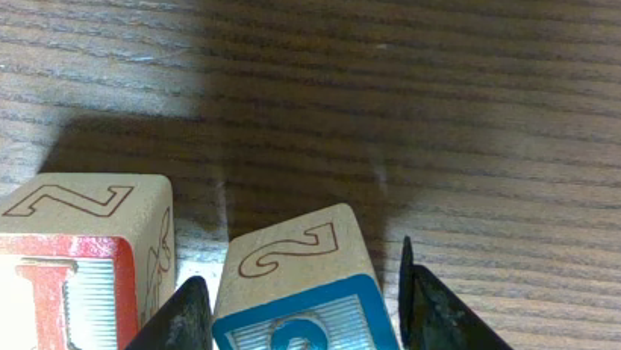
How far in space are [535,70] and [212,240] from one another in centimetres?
8.0

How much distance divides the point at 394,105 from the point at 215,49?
0.130 feet

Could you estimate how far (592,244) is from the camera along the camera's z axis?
11.9cm

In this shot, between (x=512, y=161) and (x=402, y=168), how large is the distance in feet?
0.082

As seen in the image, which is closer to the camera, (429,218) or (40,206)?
(40,206)

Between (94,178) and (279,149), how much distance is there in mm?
39

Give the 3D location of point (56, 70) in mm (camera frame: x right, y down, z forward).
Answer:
(-53, -22, 99)

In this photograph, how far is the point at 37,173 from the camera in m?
0.105

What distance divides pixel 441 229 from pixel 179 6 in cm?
7.6

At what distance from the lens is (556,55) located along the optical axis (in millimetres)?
104

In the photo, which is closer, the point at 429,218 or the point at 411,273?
the point at 411,273

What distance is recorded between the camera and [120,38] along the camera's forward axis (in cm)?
9.7

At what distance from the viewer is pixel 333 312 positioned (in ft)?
0.278

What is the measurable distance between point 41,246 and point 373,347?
5.7 centimetres

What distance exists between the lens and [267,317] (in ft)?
0.277

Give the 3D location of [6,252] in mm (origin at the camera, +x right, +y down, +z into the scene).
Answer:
(-49, 12, 78)

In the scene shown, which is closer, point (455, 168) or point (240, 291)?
point (240, 291)

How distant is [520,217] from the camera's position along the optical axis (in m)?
0.116

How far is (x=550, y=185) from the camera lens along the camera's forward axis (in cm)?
11.4

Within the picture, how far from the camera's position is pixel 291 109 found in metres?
0.104

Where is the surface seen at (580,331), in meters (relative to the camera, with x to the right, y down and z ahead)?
(0.067, 0.039, 0.127)
